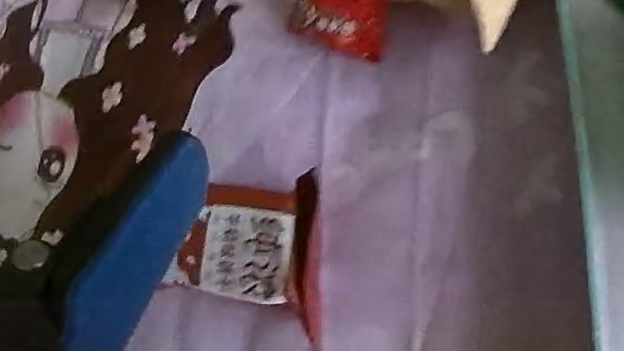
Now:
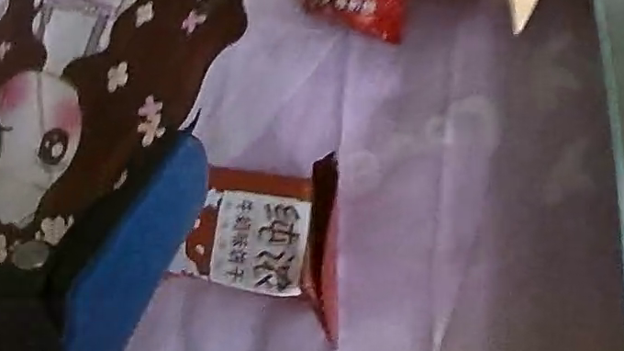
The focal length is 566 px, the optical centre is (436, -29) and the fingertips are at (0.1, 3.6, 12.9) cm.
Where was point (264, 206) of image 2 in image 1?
[250, 219]
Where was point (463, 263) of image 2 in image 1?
[440, 273]
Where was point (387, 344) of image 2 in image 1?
[369, 350]
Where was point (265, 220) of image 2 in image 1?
[251, 232]
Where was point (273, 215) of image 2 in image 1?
[259, 227]
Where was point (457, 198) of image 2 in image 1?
[434, 210]
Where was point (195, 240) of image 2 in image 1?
[186, 251]
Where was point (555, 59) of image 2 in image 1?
[525, 76]
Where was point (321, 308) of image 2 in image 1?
[305, 315]
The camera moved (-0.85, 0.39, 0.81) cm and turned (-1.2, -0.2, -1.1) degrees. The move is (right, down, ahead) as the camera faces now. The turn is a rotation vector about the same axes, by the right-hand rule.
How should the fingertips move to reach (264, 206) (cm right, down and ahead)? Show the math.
Match in image 1: (250, 219)
Lens distortion: too large to triangulate
Estimated depth: about 16.0 cm
Right of the camera: about -5.4 cm
Down from the camera: about 7.3 cm
From the fingertips = (right, down, depth) - fingertips = (-5.4, 7.3, 16.0) - (0.1, 3.6, 12.9) = (-5.5, 3.7, 3.1) cm
Would the fingertips close on that exact spot? no
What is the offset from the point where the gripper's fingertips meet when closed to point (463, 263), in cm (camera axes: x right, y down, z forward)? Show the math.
Match in image 1: (440, 273)
Lens distortion: too large to triangulate
Estimated depth: about 16.2 cm
Right of the camera: about 0.9 cm
Down from the camera: about 9.2 cm
From the fingertips = (right, down, depth) - fingertips = (0.9, 9.2, 16.2) - (0.1, 3.6, 12.9) = (0.8, 5.6, 3.3) cm
Would the fingertips close on that exact spot? no
